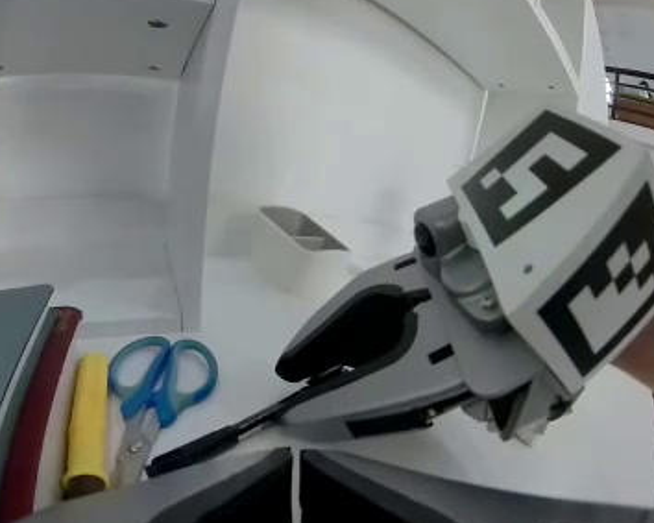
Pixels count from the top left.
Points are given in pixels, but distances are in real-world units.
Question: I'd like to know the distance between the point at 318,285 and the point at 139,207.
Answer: approximately 11.0 inches

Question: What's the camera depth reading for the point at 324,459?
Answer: approximately 3.5 inches

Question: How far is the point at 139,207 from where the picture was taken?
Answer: approximately 13.8 inches

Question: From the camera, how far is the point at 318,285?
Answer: approximately 13.7 inches

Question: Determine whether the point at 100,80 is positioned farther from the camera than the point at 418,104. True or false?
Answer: false

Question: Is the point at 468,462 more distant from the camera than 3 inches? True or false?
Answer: true

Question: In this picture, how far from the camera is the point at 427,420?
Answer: approximately 4.5 inches

